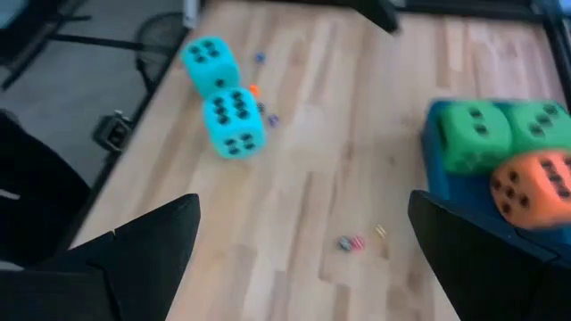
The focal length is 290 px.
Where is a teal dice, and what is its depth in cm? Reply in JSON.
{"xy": [234, 120], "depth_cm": 41.8}
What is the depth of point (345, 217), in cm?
42.1
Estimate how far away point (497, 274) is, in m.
0.069
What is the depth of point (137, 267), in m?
0.069
